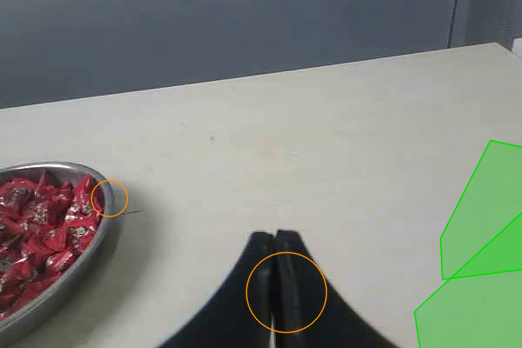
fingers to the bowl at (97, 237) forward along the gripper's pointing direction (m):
0.199
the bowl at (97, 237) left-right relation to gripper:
left
